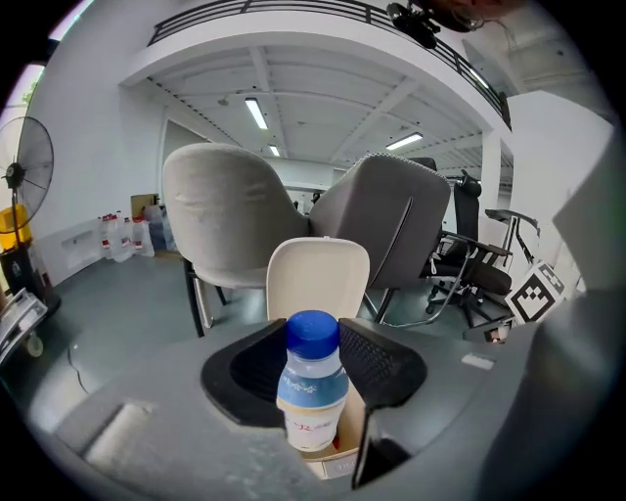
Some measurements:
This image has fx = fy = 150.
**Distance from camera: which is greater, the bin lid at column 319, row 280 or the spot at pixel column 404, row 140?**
the spot at pixel column 404, row 140

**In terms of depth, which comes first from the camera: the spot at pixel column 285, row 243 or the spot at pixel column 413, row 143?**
the spot at pixel column 285, row 243

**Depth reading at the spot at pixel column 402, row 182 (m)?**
around 0.300 m

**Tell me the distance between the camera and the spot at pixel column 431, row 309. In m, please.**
around 0.947 m

